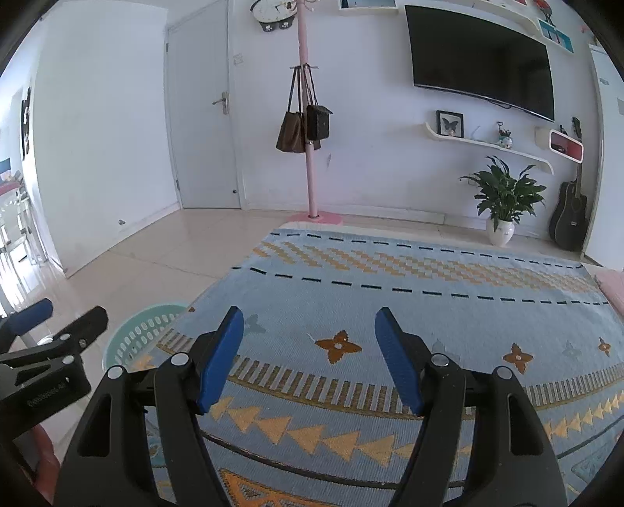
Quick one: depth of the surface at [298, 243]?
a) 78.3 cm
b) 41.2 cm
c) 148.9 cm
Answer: b
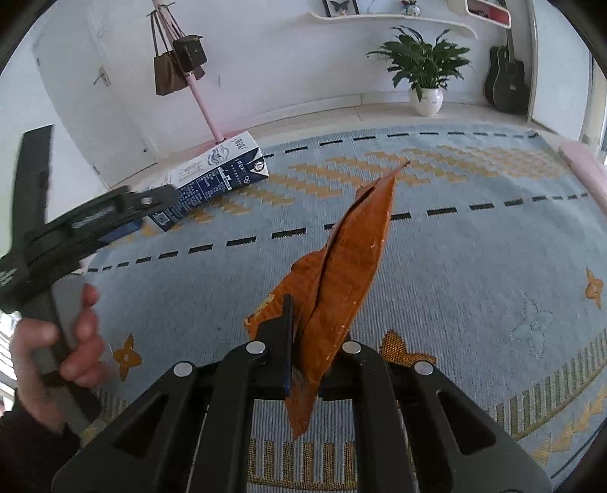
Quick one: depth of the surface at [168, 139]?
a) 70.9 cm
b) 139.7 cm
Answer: b
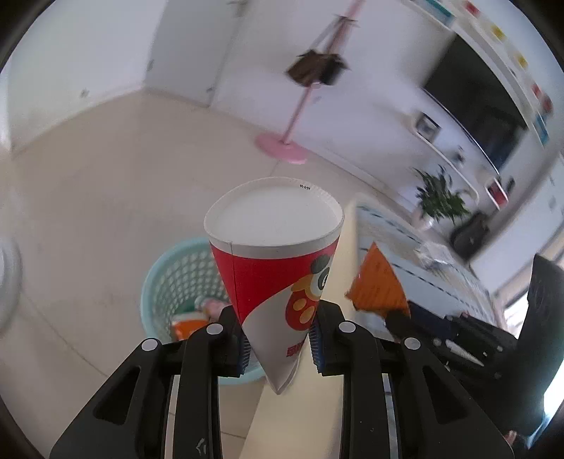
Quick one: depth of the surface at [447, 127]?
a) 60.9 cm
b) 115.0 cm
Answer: b
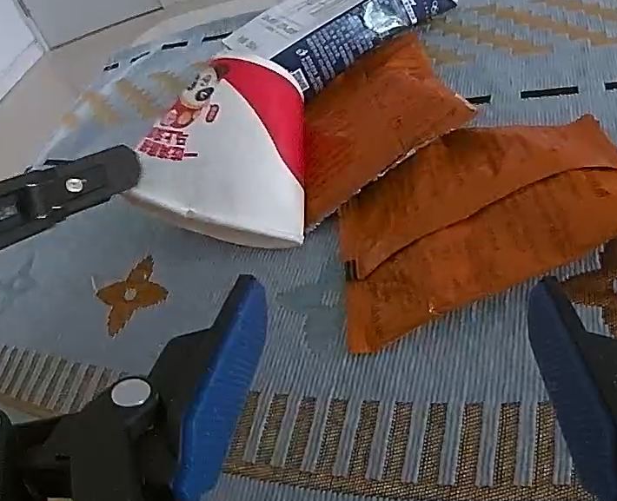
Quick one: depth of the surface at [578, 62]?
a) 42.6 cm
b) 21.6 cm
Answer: b
